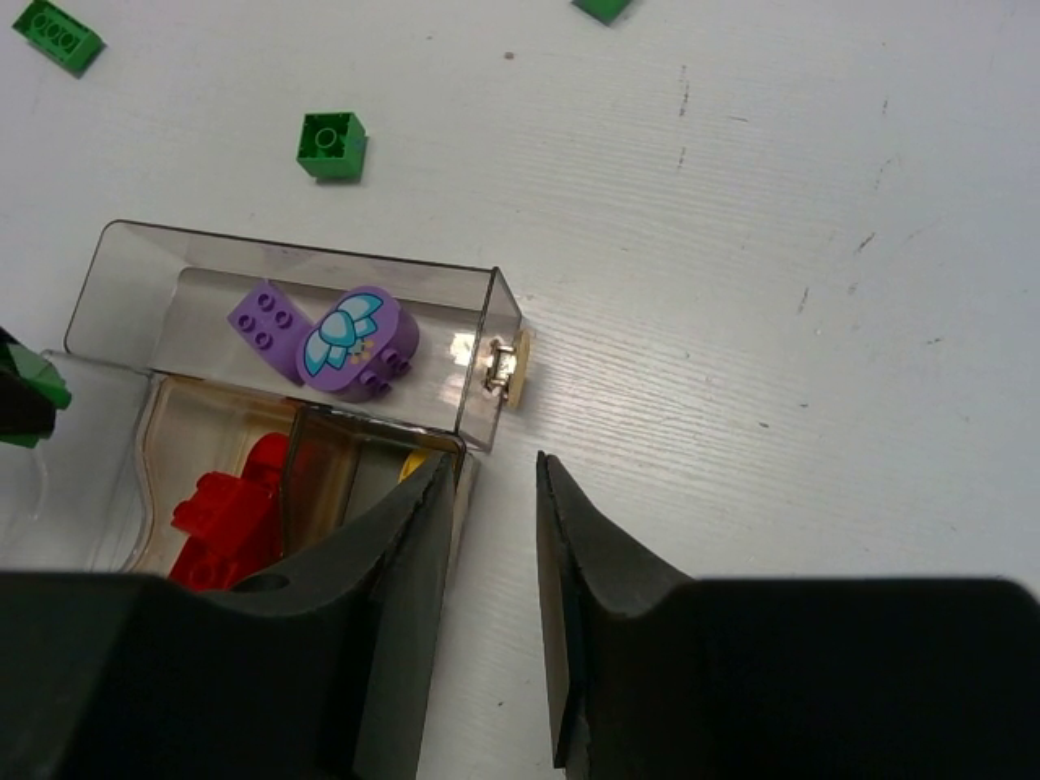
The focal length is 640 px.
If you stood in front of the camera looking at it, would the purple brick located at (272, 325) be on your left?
no
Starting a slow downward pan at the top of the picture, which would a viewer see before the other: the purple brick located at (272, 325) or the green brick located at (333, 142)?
the green brick
